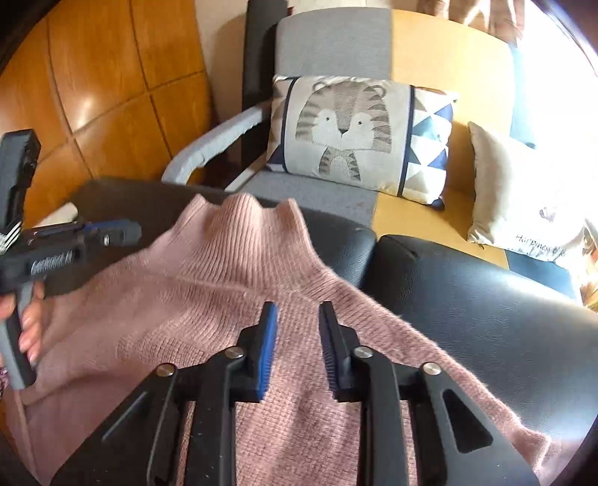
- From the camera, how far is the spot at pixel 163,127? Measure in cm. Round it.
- 81 centimeters
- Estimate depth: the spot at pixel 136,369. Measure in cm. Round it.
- 12 centimeters
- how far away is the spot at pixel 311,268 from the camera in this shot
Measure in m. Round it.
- 0.17 meters
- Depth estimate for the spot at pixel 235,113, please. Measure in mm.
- 1023 millimeters
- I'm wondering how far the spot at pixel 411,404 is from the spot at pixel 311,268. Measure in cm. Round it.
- 12 centimeters
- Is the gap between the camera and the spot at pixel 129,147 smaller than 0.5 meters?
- no
